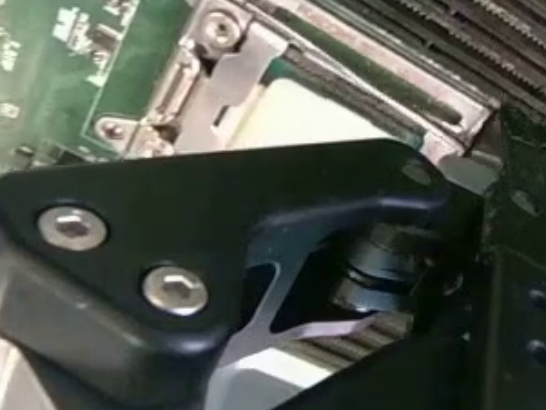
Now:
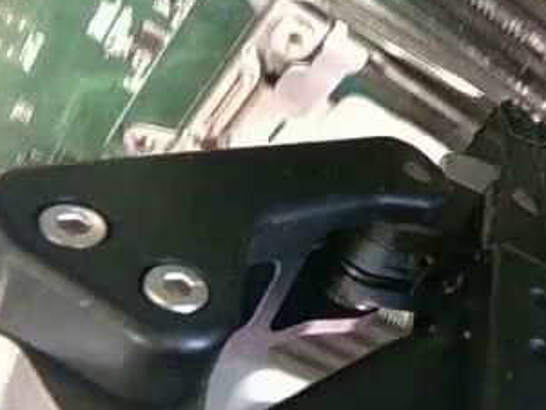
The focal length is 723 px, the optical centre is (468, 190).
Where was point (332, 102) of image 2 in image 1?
[263, 85]
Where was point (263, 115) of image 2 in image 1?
[207, 101]
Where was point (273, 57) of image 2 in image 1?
[211, 47]
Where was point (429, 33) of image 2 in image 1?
[339, 17]
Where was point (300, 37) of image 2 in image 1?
[227, 27]
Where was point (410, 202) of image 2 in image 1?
on the gripper
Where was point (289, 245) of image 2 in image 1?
on the gripper
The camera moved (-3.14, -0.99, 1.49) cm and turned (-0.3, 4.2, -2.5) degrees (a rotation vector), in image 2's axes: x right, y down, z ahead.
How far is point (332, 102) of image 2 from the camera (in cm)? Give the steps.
Match in image 1: (263, 85)
Lens distortion: small
With the camera's turn undone = (263, 85) rotated by (0.3, -4.2, 2.5) degrees = (209, 68)
Shift in x = 209 - 332 = -123 px
Pixels from centre = 209 - 468 = -259 px
Depth = (focal length * move right - pixels from centre * move ahead) / shift = (723 * (-3.14) - (-259) * 1.49) / (-123) = (-2270.22 - (-385.91)) / (-123) = -1884.31 / (-123) = 15.3 cm
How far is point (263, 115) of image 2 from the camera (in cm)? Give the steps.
Match in image 1: (207, 101)
Lens distortion: small
With the camera's turn undone = (207, 101) rotated by (0.3, -4.2, 2.5) degrees = (150, 82)
Shift in x = 150 - 263 = -113 px
Pixels from centre = 150 - 468 = -318 px
Depth = (focal length * move right - pixels from centre * move ahead) / shift = (723 * (-3.14) - (-318) * 1.49) / (-113) = (-2270.22 - (-473.82)) / (-113) = -1796.4 / (-113) = 15.9 cm
